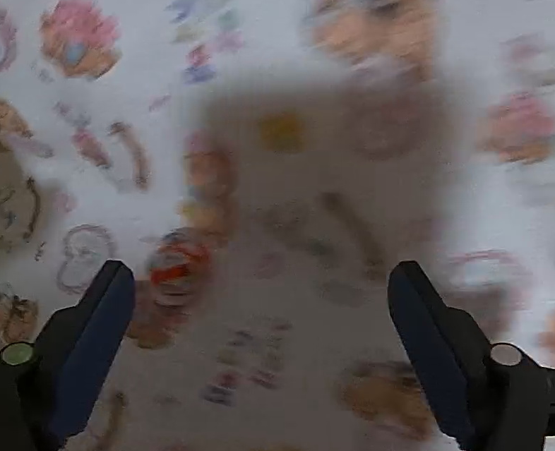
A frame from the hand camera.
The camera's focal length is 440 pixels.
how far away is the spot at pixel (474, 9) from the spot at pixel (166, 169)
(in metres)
~0.127 m
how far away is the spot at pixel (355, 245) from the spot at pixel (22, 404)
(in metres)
~0.116 m
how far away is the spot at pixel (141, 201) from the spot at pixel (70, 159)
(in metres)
~0.043 m
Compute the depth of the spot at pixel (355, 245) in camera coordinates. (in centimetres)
~15.1 cm
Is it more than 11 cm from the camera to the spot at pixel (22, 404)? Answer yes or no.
no
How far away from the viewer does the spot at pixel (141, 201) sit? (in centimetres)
~18.6 cm
